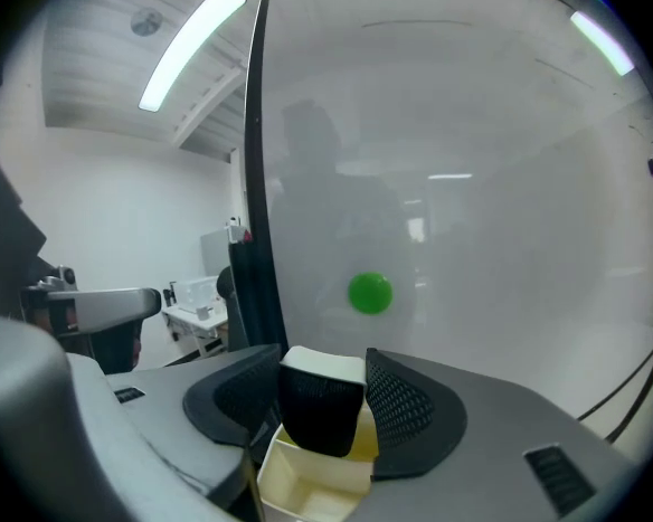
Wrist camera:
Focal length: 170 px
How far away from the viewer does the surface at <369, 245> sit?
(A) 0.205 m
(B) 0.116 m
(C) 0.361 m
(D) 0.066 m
B
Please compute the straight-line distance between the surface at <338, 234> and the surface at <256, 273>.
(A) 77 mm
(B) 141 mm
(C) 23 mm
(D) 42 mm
A
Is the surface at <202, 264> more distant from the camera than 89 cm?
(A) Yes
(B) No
A
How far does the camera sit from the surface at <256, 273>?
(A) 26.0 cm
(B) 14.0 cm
B
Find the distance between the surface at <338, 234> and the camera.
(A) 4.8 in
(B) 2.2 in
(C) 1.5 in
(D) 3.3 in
A
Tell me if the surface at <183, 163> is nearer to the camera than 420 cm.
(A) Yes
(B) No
A
